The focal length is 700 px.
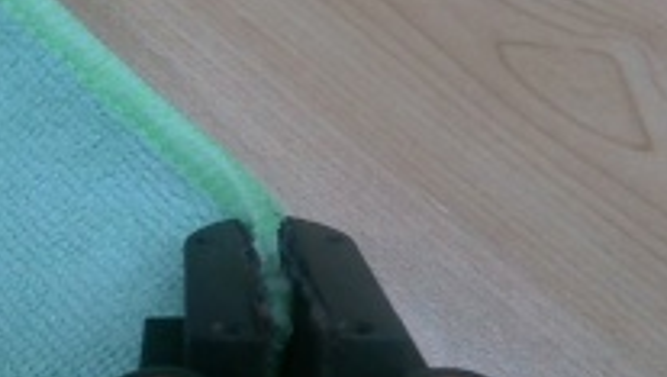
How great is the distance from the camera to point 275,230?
0.321ft

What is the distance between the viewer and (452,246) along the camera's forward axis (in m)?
0.122

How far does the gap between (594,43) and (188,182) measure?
0.271 ft

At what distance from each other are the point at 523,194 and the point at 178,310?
0.212 ft

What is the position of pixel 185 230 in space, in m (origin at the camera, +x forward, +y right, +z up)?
(0.096, -0.021, -0.006)

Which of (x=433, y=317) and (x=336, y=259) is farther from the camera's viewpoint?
(x=433, y=317)

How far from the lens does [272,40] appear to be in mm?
135

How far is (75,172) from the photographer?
0.099 meters

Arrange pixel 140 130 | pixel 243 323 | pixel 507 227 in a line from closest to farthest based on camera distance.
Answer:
pixel 243 323 → pixel 140 130 → pixel 507 227

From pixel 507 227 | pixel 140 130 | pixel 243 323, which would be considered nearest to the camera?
pixel 243 323

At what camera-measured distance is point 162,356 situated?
7.9 centimetres

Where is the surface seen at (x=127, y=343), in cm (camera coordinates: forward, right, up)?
(8.9, -2.7, -2.0)

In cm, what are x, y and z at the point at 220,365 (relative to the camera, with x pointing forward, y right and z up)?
(7.2, -1.2, -1.9)

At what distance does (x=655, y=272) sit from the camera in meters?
0.123

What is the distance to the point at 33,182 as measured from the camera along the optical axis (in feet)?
0.321

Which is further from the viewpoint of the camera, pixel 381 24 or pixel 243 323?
pixel 381 24

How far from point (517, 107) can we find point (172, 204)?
67 millimetres

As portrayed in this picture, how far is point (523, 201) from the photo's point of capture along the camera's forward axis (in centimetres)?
12.6

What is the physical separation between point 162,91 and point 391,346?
7.4cm

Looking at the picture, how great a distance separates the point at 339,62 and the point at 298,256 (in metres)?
0.055

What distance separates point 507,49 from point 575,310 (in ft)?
0.162

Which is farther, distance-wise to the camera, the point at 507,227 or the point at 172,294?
the point at 507,227

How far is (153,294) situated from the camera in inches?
3.62
